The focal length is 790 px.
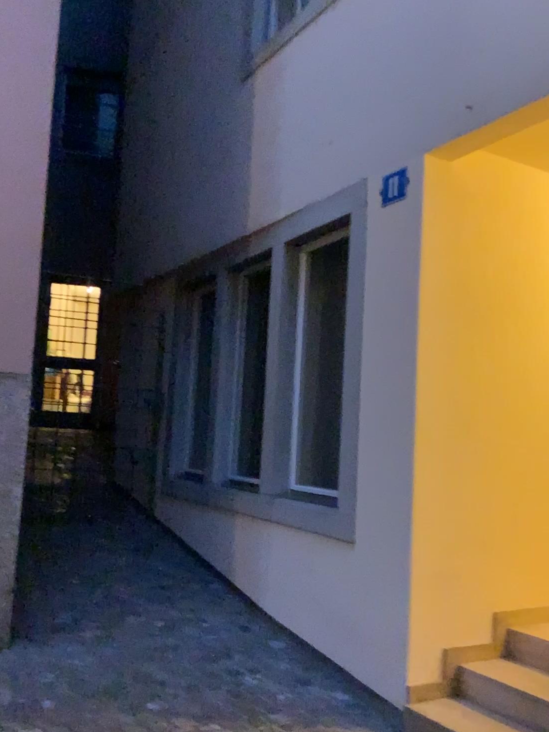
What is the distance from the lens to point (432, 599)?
3.59 metres

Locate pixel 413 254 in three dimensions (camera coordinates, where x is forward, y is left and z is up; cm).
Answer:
(369, -65, 52)

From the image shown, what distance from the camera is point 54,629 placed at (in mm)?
4315

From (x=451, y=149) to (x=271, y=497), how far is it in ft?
7.48

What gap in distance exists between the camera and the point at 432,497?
11.9ft

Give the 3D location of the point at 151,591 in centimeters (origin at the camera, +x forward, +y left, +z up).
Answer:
(499, 77, -141)

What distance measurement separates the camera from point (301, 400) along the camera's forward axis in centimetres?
473

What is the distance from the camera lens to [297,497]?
4564mm

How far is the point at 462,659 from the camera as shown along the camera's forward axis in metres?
3.60

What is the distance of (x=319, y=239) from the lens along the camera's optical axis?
15.1 feet

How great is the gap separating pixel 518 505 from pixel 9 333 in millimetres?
2805

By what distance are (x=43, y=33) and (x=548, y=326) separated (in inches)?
127

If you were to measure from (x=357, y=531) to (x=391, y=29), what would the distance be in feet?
8.22

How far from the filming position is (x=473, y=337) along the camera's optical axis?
3847 mm

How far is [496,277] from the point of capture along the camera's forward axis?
3.96 meters

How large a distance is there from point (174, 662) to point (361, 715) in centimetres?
98

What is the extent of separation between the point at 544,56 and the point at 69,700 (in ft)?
10.7

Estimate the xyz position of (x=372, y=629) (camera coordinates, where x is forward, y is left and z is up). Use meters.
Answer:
(3.70, -0.46, -1.22)
